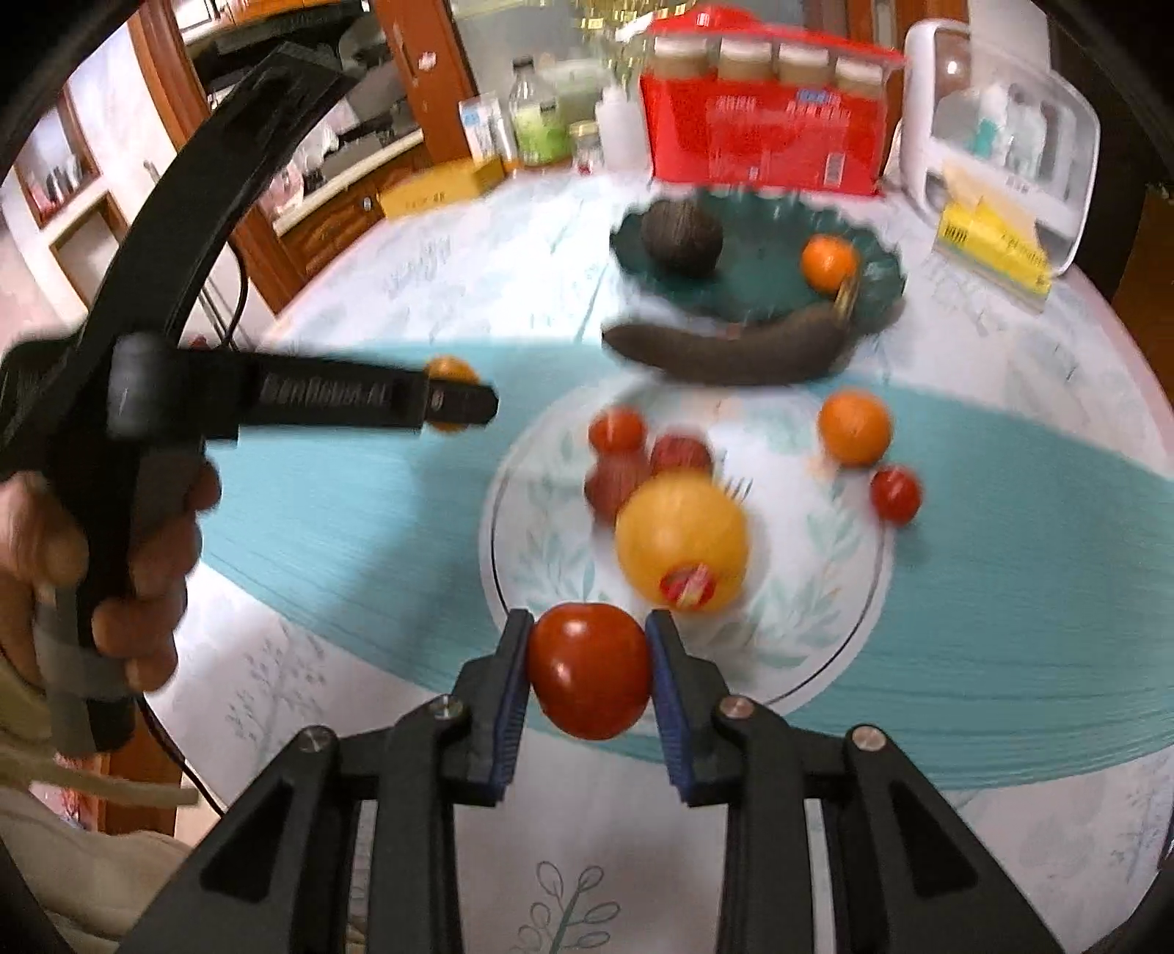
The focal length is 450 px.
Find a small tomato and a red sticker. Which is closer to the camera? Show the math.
Small tomato: pixel (617, 431), depth: about 21.2 cm
Red sticker: pixel (687, 587), depth: about 15.1 cm
Depths: 15.1 < 21.2
Answer: red sticker
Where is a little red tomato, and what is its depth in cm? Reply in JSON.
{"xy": [896, 494], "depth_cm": 16.9}
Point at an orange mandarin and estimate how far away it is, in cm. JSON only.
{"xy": [855, 428], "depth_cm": 17.9}
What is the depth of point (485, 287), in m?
0.354
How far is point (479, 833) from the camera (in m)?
0.145
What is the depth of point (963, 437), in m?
0.196
